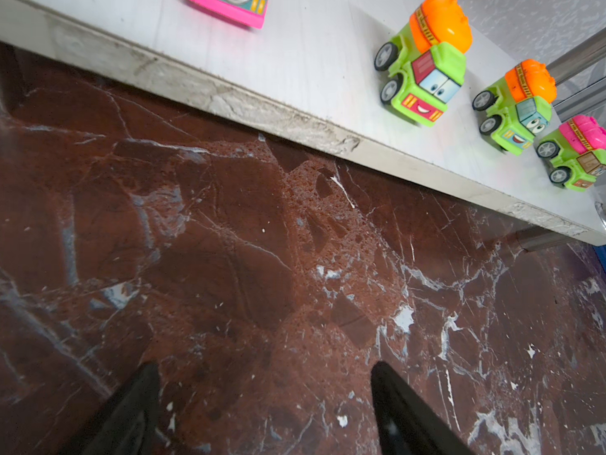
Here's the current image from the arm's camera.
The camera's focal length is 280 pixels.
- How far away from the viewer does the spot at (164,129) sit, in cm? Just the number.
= 14.5
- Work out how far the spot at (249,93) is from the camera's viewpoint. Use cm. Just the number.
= 9.9
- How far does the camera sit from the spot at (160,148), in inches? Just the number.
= 5.5
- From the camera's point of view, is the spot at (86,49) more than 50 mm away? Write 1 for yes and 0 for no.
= 1
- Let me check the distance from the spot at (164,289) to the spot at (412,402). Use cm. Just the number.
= 10.1
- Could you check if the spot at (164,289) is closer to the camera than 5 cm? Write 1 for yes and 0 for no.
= 0
